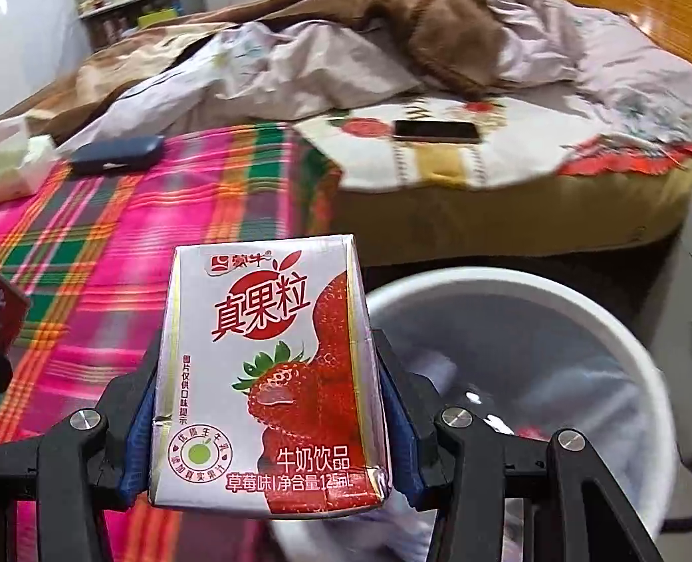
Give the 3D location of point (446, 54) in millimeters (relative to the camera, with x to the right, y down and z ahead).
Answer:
(238, -475, 772)

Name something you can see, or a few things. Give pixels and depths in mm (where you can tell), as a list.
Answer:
- strawberry milk carton (268,383): 90 mm
- white trash bin (621,335)

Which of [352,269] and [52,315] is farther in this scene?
[52,315]

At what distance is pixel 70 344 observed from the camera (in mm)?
252

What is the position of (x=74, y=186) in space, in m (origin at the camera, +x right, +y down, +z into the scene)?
(-0.339, -0.116, 0.423)

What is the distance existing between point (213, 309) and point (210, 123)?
2.245ft

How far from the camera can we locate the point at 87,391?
226 mm

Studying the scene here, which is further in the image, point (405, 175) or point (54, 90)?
point (54, 90)

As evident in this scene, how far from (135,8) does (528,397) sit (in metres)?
2.774

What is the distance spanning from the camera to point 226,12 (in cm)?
133.5

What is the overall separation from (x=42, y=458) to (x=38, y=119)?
3.175 feet

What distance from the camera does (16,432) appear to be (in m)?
0.196

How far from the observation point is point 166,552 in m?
0.159

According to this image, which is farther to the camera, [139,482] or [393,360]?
[393,360]

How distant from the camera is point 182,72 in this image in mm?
641

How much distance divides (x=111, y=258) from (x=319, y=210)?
245 millimetres

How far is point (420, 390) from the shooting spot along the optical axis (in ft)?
0.306

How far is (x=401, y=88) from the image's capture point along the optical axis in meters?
0.789
